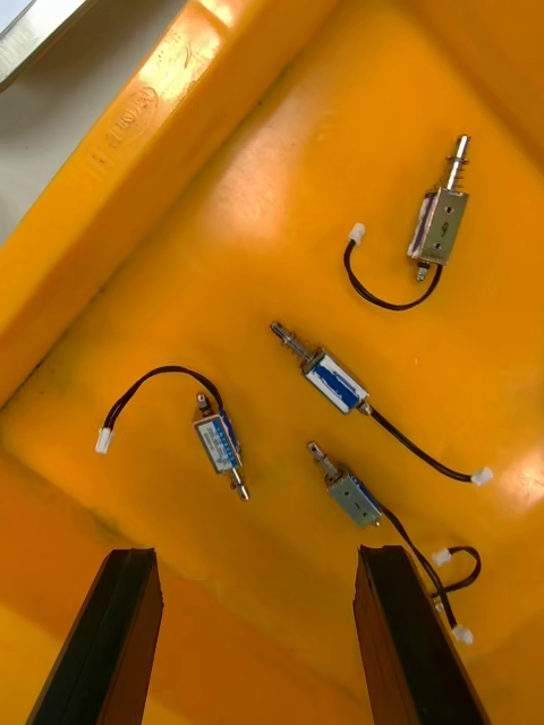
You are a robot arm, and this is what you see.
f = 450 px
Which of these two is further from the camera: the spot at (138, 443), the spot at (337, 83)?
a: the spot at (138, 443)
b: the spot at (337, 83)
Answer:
a: the spot at (138, 443)
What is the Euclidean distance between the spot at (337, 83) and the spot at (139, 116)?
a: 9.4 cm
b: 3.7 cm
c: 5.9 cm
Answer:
a: 9.4 cm
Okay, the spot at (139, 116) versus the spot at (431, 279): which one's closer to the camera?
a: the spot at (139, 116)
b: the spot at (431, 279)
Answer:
a: the spot at (139, 116)
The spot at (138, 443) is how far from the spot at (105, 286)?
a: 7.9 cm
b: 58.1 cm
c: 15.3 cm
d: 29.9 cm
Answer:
a: 7.9 cm
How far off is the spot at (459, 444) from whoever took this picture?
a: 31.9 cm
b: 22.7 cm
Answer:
b: 22.7 cm
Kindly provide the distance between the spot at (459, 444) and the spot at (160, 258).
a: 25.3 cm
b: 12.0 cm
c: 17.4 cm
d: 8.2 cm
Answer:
c: 17.4 cm
